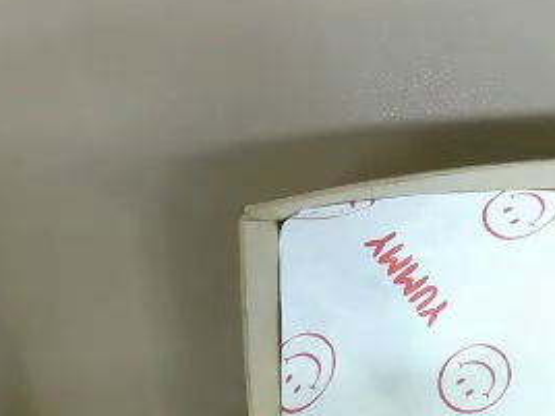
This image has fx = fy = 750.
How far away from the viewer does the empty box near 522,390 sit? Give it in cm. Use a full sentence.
The empty box near 522,390 appears at a camera distance of 16.9 centimeters.

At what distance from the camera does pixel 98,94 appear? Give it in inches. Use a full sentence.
Pixel 98,94 has a depth from the camera of 5.9 inches.

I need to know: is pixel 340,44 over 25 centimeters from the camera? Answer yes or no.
No

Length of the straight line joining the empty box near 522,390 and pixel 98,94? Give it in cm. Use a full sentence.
The distance of the empty box near 522,390 from pixel 98,94 is about 11.8 centimeters.

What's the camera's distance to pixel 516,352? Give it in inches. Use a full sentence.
The estimated depth of pixel 516,352 from the camera is 6.6 inches.

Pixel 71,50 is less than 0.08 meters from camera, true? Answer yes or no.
No

